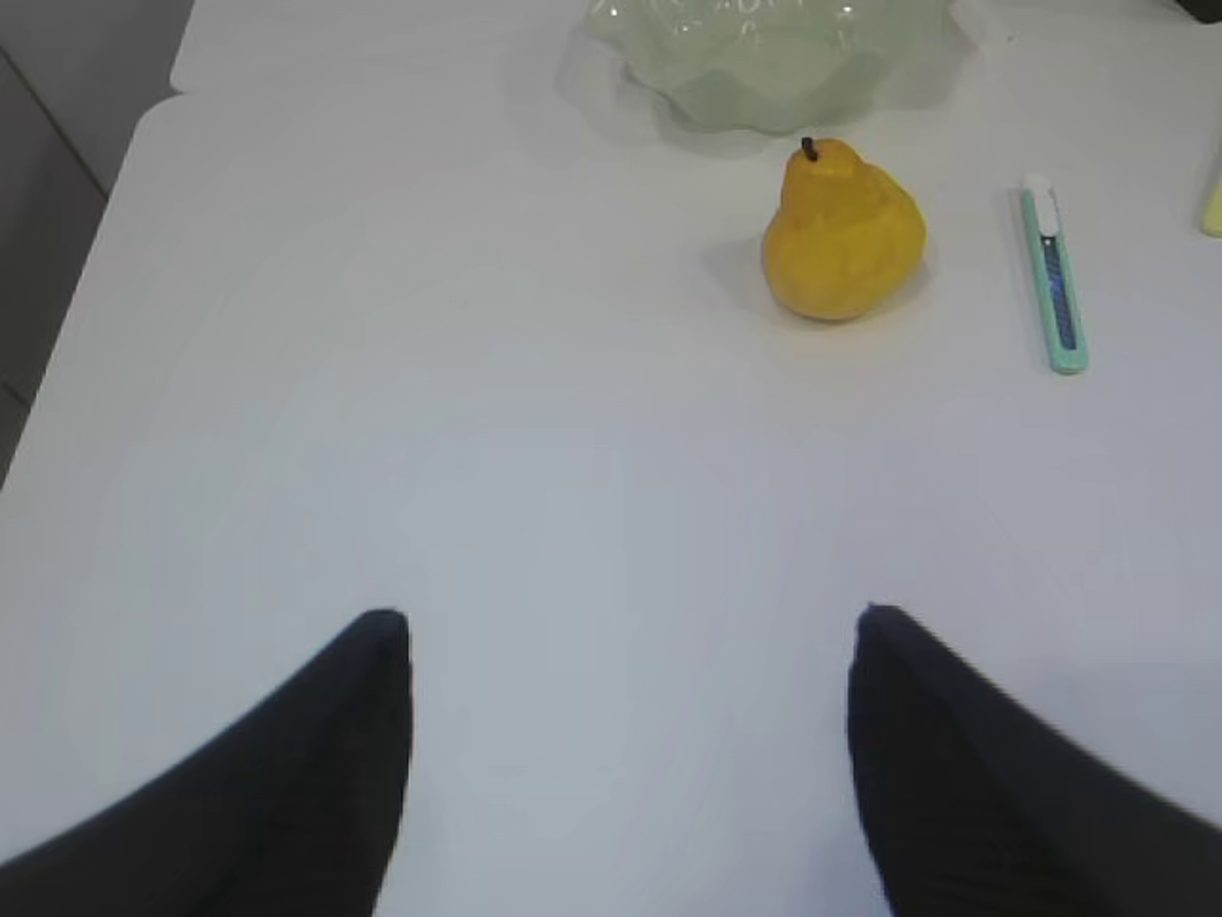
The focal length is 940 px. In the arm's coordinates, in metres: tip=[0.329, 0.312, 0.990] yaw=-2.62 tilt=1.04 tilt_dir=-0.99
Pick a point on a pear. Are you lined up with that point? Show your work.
Pear: at (841, 237)
Spot straight below the gripper: below the picture
Gap right in the picture ≈ 0.081 m
Gap up in the picture ≈ 0.273 m
Picture right, in the arm's axes = (cos(yaw), sin(yaw)) = (cos(-2.62), sin(-2.62)) = (-0.867, -0.498)
Picture up, in the arm's axes = (-sin(yaw), cos(yaw)) = (0.498, -0.867)
Move = gap right × picture right + gap up × picture up = 0.081 × (-0.867, -0.498) + 0.273 × (0.498, -0.867) = (0.066, -0.277) m
Target = tip + move = (0.329, 0.312) + (0.066, -0.277) = (0.395, 0.035) m
Distance to move = √(0.066² + (-0.277)²) = 0.285 m
Lined up (within 0.02 m)? 0.285 ≥ 0.02, so no
